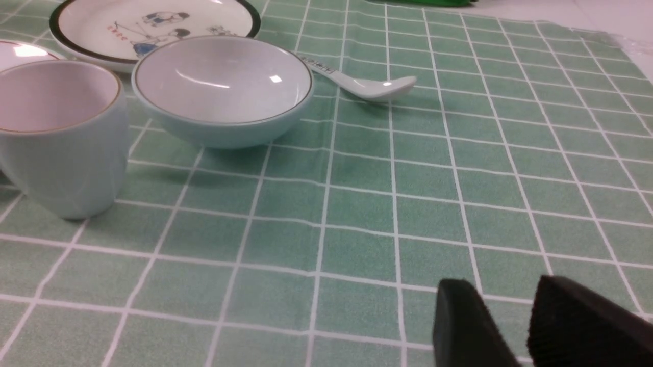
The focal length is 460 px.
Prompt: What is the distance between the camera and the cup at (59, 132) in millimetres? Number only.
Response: 229

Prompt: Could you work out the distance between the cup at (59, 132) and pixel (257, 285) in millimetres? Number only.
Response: 129

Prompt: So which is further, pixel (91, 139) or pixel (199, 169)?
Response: pixel (199, 169)

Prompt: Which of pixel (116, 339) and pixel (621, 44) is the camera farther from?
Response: pixel (621, 44)

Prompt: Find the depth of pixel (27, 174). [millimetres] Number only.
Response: 243

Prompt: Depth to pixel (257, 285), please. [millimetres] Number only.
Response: 267

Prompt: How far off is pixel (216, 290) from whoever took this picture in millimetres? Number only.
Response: 261

